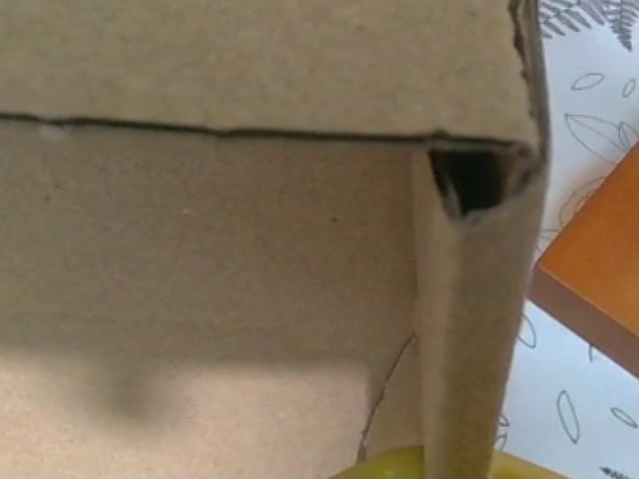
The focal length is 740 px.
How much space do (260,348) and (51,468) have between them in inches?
2.28

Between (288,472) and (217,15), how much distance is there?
3.92 inches

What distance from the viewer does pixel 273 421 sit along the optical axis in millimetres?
131

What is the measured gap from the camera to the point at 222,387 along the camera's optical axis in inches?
4.99

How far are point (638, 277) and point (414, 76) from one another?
5.41 inches

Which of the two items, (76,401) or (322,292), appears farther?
(76,401)

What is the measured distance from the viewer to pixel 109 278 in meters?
0.109

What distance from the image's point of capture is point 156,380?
0.417 feet

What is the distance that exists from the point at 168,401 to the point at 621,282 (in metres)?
0.108

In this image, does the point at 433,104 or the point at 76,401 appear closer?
the point at 433,104

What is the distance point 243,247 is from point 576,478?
11.1cm

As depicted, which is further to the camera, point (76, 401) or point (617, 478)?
point (617, 478)

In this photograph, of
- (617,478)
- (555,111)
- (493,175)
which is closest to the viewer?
(493,175)

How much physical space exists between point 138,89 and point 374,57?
0.059 feet

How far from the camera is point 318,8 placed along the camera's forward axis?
0.205ft

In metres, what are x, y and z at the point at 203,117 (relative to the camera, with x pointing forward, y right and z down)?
(0.054, -0.008, -0.009)

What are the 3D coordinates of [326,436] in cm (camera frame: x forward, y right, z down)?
(13.2, 0.2, 3.5)

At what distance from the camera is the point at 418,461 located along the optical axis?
0.086m

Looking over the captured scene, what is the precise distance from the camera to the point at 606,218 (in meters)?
0.180

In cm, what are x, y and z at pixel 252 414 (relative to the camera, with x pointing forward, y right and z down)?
(13.1, -1.1, 3.0)

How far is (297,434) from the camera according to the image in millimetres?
133

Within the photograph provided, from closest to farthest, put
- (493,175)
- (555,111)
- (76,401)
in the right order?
(493,175) < (76,401) < (555,111)

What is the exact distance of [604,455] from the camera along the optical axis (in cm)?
16.8
